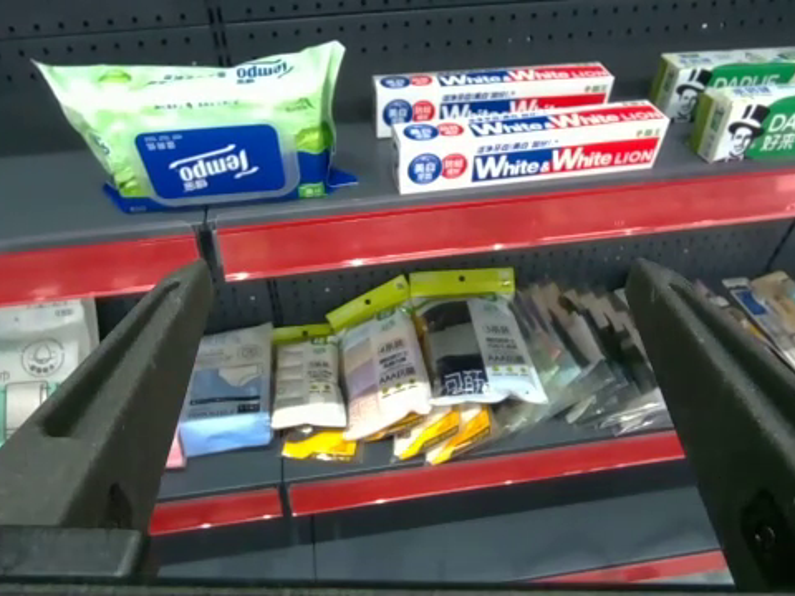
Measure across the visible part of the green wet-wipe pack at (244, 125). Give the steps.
Actual span ≈ 16.5 cm
Opposite edges: (84, 137), (331, 119)
Apparent span = √((331 - 84)² + (137 - 119)²) = 248 px
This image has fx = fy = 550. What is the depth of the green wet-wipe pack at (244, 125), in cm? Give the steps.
Depth = focal length × actual span / apparent span = 550 × 16.5 / 248 = 36.6 cm
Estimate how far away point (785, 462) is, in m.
0.075
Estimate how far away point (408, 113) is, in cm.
47.3
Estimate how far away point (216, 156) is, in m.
0.379
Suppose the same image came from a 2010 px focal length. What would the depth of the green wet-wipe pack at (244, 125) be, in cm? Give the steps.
Depth = focal length × actual span / apparent span = 2010 × 16.5 / 248 = 133.7 cm
